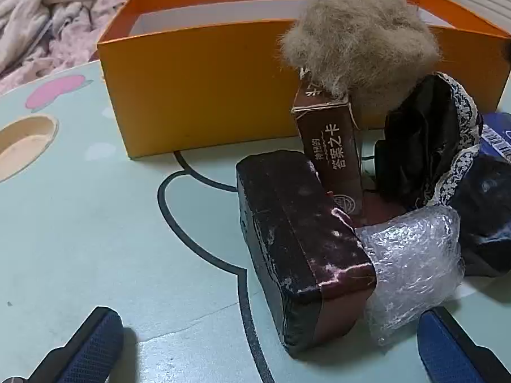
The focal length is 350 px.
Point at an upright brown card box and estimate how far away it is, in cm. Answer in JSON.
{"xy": [330, 148], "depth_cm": 11.8}
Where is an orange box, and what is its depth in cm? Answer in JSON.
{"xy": [224, 80], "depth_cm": 15.5}
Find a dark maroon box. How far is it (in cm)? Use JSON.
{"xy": [304, 255], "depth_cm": 8.9}
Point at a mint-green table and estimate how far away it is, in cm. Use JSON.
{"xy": [44, 250], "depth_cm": 13.6}
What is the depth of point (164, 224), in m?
0.148
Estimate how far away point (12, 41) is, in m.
0.790
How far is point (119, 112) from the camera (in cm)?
15.5
